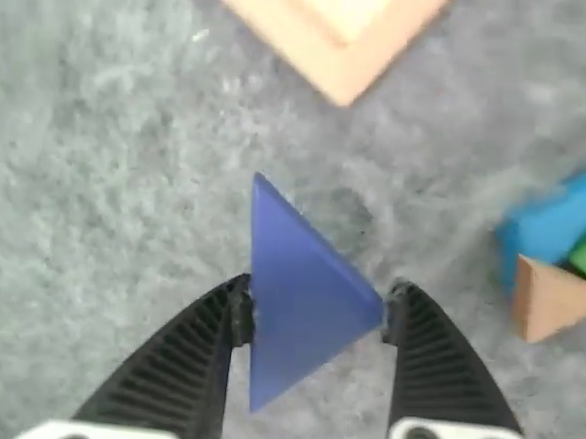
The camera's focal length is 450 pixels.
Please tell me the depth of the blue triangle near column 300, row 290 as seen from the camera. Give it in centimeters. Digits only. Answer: 12.5
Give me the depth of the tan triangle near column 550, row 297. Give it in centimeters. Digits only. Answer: 13.0
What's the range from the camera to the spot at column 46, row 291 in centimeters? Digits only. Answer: 14.8
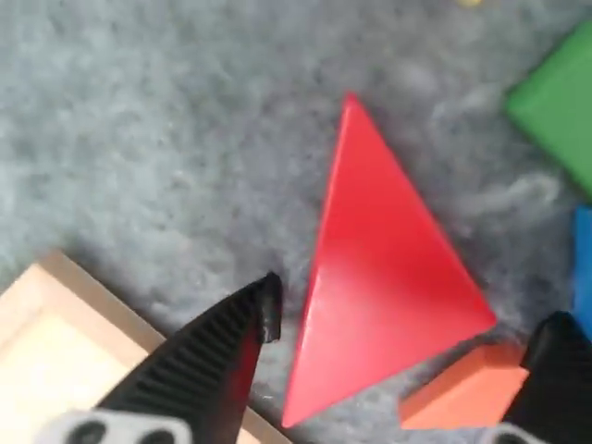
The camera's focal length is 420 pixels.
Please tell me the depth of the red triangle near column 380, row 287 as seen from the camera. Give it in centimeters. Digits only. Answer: 11.3
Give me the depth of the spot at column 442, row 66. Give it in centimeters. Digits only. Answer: 9.2
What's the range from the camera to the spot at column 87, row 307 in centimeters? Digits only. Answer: 11.4
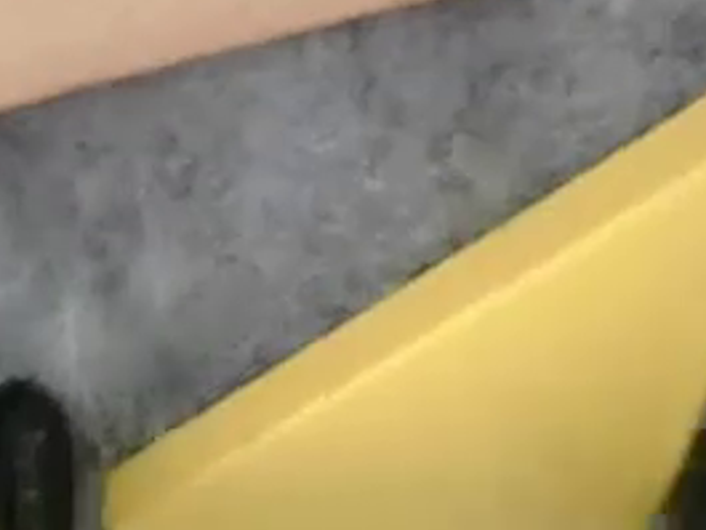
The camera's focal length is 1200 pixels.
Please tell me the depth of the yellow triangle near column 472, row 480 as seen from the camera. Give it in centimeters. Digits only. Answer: 11.4
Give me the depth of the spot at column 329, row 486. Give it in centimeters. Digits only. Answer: 11.3
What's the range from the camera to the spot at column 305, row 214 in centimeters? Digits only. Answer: 10.4
